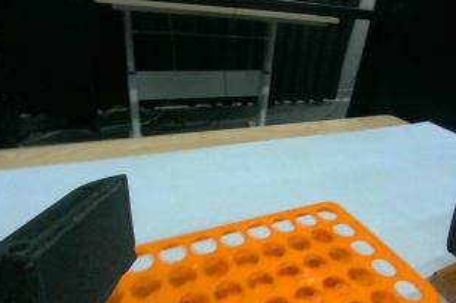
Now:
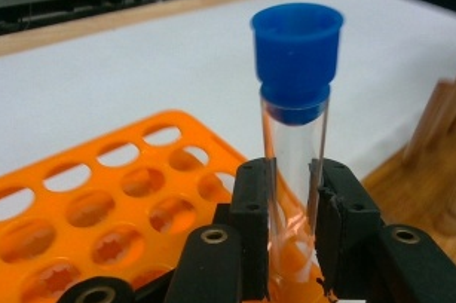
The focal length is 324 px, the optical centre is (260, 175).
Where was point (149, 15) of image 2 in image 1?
[284, 131]
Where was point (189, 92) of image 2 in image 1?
[320, 191]
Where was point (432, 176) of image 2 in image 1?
out of view
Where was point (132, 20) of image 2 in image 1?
[273, 133]
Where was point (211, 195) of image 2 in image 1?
[357, 250]
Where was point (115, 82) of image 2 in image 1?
[272, 175]
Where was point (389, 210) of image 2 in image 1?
out of view
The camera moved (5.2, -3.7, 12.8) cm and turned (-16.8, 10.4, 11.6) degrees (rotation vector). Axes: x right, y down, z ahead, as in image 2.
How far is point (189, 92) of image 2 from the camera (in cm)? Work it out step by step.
Same point in image 1: (320, 191)
Lens distortion: small
Without the rotation = (320, 191) rotated by (16.8, -10.4, -11.6) degrees = (254, 89)
Parallax in x = 254 - 189 = 65 px
Pixels from centre = 254 - 260 = -6 px
Depth = (focal length * move right - pixels from centre * move ahead) / parallax = (324 * 5.2 - (-6) * 12.8) / 65 = (1684.8 - (-76.8)) / 65 = 1761.6 / 65 = 27.1 cm
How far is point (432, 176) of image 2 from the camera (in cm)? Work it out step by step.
Same point in image 1: out of view, so can't triangulate
Estimated depth: about 19.7 cm
